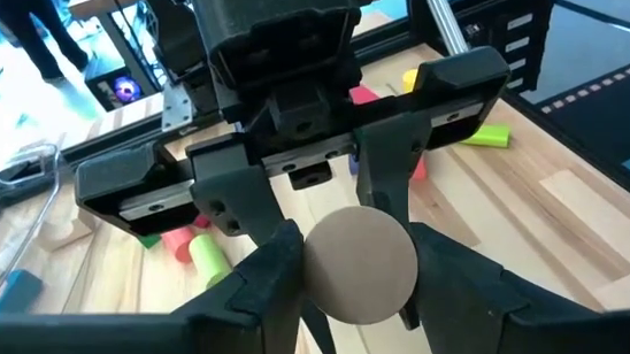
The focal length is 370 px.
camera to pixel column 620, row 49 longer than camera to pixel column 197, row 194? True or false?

True.

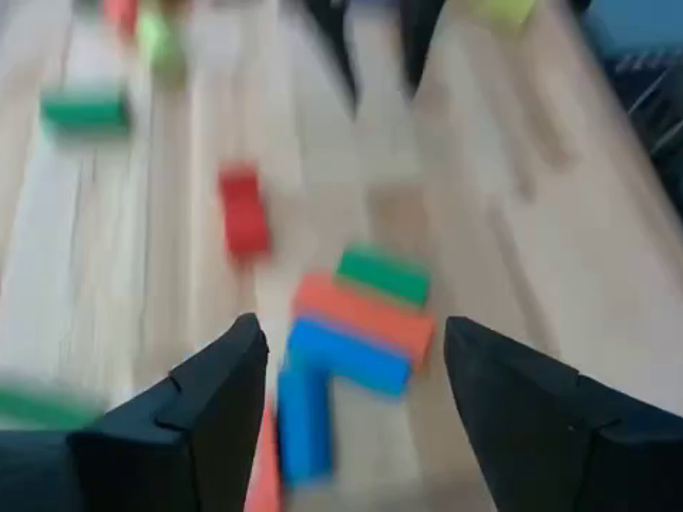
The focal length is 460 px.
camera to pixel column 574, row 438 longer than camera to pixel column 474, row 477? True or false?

False.

